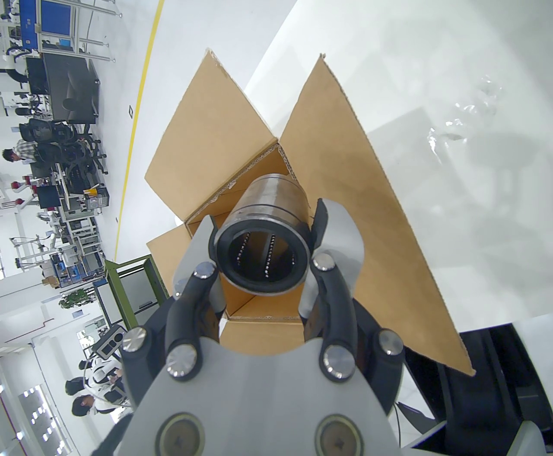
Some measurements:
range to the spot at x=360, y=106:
31.5cm
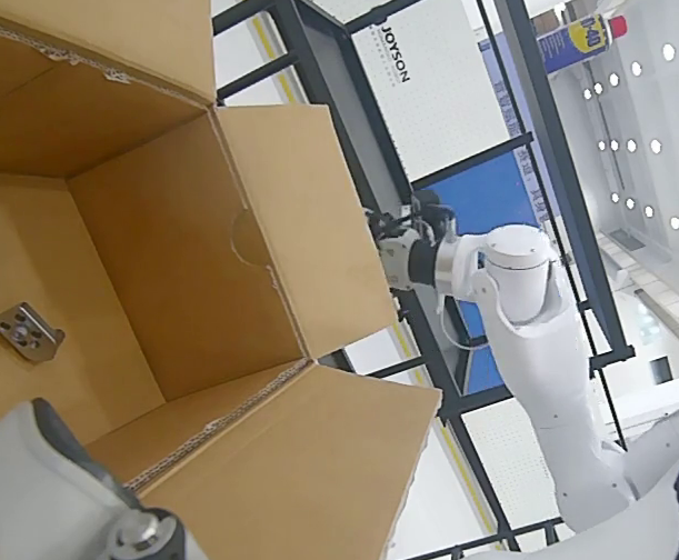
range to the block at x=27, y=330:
42.8cm
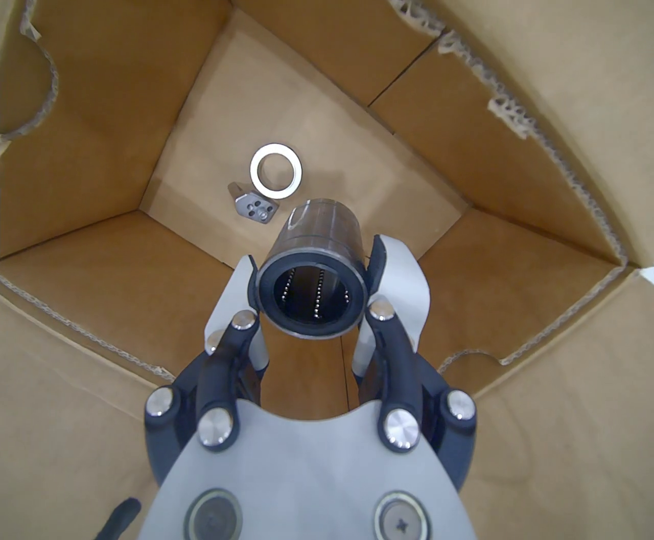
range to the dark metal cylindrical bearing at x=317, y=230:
10.9cm
